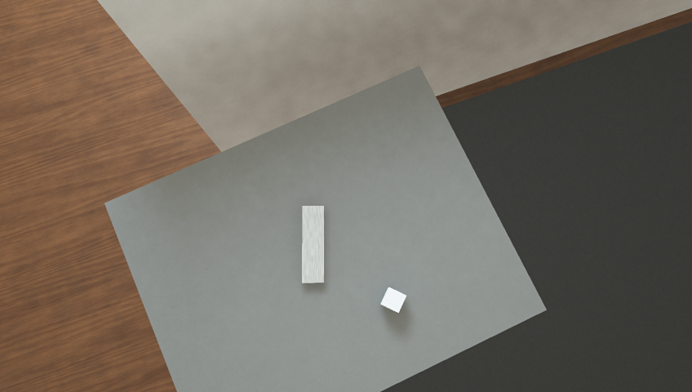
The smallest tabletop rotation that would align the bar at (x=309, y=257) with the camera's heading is 3 degrees.
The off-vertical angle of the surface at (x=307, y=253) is 90 degrees.
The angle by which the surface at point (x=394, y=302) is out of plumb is 90 degrees.
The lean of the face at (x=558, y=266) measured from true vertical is 90 degrees.
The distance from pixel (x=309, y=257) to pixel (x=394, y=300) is 13.2 cm.
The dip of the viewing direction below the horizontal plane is 79 degrees.
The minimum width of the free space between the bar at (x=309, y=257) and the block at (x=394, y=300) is 8.5 cm.
